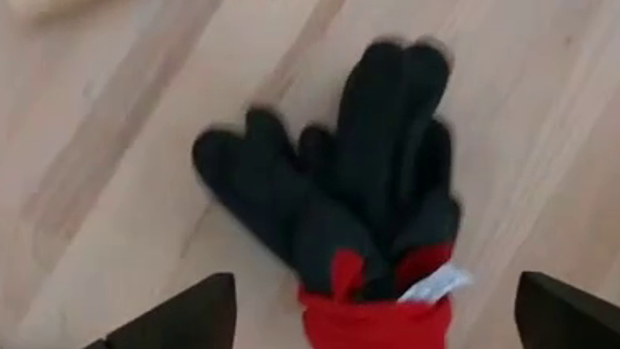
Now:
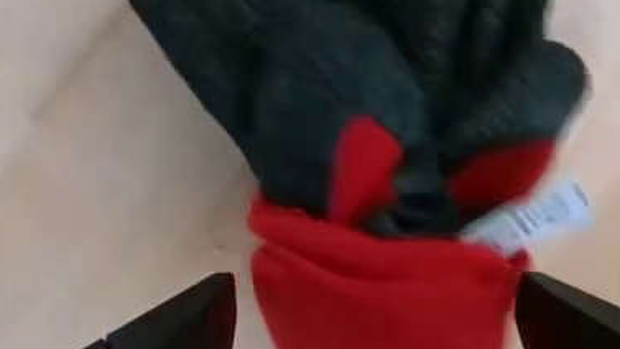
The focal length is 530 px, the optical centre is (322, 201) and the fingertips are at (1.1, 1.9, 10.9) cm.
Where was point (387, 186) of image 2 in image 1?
[359, 279]
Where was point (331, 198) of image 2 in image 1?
[334, 288]
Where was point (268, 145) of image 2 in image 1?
[302, 266]
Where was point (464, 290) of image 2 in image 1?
[408, 325]
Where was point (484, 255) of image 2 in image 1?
[415, 306]
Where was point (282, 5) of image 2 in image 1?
[300, 204]
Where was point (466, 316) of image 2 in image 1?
[412, 339]
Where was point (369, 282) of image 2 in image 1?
[360, 326]
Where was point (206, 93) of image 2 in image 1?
[271, 244]
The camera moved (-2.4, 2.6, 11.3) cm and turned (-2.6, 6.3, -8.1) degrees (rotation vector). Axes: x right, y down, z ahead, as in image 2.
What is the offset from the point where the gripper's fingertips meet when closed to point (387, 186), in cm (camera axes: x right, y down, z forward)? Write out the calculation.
In image 1: (359, 279)
Lens distortion: small
Corrected for the turn = (359, 279) rotated by (2.6, -6.3, 8.1) degrees = (291, 255)
Disparity in x = 291 − 387 = -96 px
Pixels from centre = 291 − 322 = -31 px
Depth = (focal length × move right − pixels from centre × move ahead) / disparity = (530 × (-2.4) − (-31) × 11.3) / (-96) = (-1272 − (-350.3)) / (-96) = -921.7 / (-96) = 9.6 cm
Right of the camera = (x − centre x) × depth / focal length = (387 − 322) × 9.6 / 530 = 1.2 cm
Down from the camera = (y − centre y) × depth / focal length = (186 − 201) × 9.6 / 530 = -0.3 cm
From the fingertips = (right, down, depth) − fingertips = (1.2, -0.3, 9.6) − (1.1, 1.9, 10.9) = (0.1, -2.2, -1.3) cm
Is that point where the fingertips would close? no
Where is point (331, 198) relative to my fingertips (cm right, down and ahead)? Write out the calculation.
In image 1: (334, 288)
Lens distortion: small
Corrected for the turn = (334, 288) rotated by (2.6, -6.3, 8.1) degrees = (265, 261)
Disparity in x = 265 − 331 = -66 px
Pixels from centre = 265 − 322 = -57 px
Depth = (focal length × move right − pixels from centre × move ahead) / disparity = (530 × (-2.4) − (-57) × 11.3) / (-66) = (-1272 − (-644.1)) / (-66) = -627.9 / (-66) = 9.5 cm
Right of the camera = (x − centre x) × depth / focal length = (331 − 322) × 9.5 / 530 = 0.2 cm
Down from the camera = (y − centre y) × depth / focal length = (198 − 201) × 9.5 / 530 = -0.1 cm
From the fingertips = (right, down, depth) − fingertips = (0.2, -0.1, 9.5) − (1.1, 1.9, 10.9) = (-0.9, -2.0, -1.4) cm
Is that point where the fingertips would close? no
